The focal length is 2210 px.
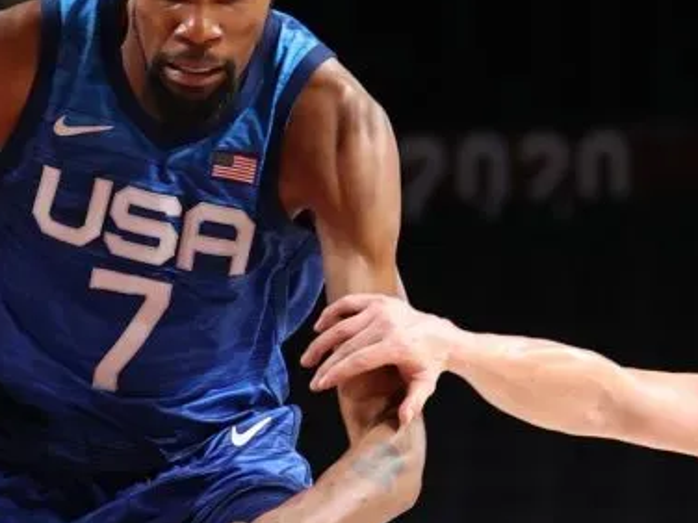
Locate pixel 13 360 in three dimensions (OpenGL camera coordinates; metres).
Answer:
(-0.60, -0.18, -3.91)

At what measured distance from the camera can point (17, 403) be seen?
3.93 meters

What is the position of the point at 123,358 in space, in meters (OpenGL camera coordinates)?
(-0.40, -0.17, -3.86)

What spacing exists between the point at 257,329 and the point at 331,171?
365 mm

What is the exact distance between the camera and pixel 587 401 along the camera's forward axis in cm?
437

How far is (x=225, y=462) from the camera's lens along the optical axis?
153 inches

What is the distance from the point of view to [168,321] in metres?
3.87

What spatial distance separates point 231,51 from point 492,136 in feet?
44.6

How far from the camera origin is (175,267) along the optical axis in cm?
385

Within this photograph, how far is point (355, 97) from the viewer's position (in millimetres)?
3869

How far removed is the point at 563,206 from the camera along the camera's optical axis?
17213 millimetres

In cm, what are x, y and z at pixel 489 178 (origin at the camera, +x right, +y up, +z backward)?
(107, 64, -1705)

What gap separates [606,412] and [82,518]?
3.71 ft

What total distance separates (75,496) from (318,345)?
62cm

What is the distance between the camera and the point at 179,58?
3.62 metres

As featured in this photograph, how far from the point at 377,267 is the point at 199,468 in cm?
47

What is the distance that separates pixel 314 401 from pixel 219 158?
12.2 metres

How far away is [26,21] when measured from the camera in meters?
3.89
